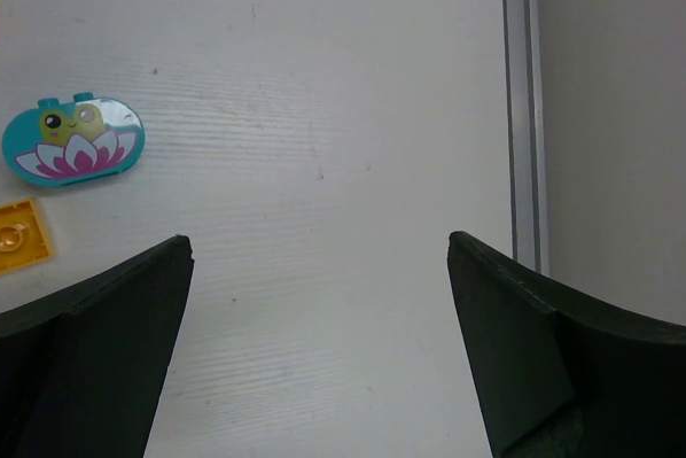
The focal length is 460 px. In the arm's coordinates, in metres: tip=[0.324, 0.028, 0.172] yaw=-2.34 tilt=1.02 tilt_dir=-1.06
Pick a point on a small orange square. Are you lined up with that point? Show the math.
Small orange square: pixel (7, 240)
Where the gripper would land, going straight down: (227, 234)
Offset right in the picture ≈ -0.112 m
Offset up in the picture ≈ -0.001 m
Picture right, in the arm's axes = (cos(yaw), sin(yaw)) = (cos(-2.34), sin(-2.34)) = (-0.696, -0.718)
Picture up, in the arm's axes = (-sin(yaw), cos(yaw)) = (0.718, -0.696)
Move = offset right × picture right + offset up × picture up = -0.112 × (-0.696, -0.718) + (-0.001) × (0.718, -0.696) = (0.077, 0.081) m
Goal = tip + move = (0.324, 0.028) + (0.077, 0.081) = (0.401, 0.109) m
Length of the move = √(0.077² + 0.081²) = 0.112 m
Lined up (within 0.02 m)? 0.112 ≥ 0.02, so no
